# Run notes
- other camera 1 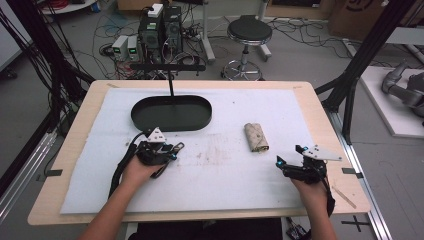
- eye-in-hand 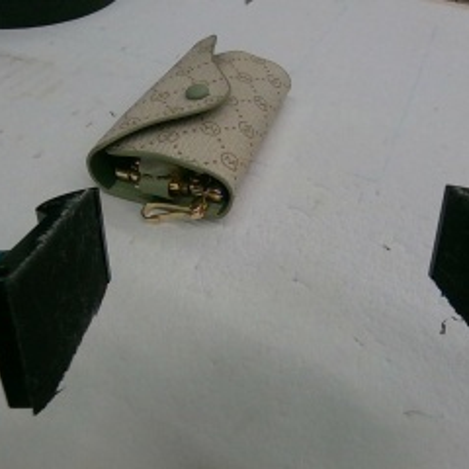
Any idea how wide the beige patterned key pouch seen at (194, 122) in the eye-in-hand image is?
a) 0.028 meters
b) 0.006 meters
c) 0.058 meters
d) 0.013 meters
c

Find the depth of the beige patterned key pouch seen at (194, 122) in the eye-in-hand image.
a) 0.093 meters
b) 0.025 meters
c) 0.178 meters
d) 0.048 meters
c

